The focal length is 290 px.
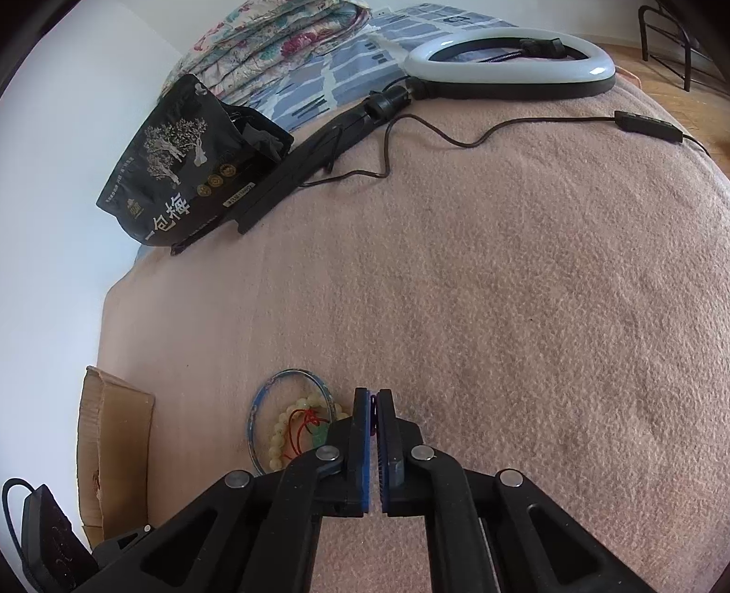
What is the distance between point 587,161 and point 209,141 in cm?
30.2

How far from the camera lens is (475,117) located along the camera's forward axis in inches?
7.60

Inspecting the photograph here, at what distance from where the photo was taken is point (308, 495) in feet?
0.186

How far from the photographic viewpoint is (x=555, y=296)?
115 mm

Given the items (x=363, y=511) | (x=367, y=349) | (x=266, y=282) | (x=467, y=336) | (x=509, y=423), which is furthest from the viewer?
(x=266, y=282)

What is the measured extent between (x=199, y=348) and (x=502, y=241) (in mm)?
247

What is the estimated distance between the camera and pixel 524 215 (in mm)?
140

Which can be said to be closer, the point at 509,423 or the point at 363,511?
the point at 363,511

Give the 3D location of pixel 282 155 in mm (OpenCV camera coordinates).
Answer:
(-82, -143, 259)

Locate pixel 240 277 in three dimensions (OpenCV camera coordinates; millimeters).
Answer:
(-107, -17, 233)

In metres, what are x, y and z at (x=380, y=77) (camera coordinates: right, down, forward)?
(0.022, -0.328, 0.340)

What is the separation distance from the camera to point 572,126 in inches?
5.85

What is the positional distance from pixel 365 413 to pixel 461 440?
4.7cm

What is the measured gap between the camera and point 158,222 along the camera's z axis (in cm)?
28.0

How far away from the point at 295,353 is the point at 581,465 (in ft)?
0.535

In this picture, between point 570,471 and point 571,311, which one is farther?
point 571,311

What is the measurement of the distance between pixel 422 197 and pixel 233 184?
0.191 meters

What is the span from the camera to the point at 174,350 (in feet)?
0.806

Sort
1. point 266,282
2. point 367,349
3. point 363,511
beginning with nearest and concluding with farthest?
point 363,511 → point 367,349 → point 266,282

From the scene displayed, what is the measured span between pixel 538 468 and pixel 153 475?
32.9 centimetres

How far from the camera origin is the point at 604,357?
9.2cm

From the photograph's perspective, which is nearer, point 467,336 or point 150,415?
point 467,336

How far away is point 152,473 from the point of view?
0.194 meters
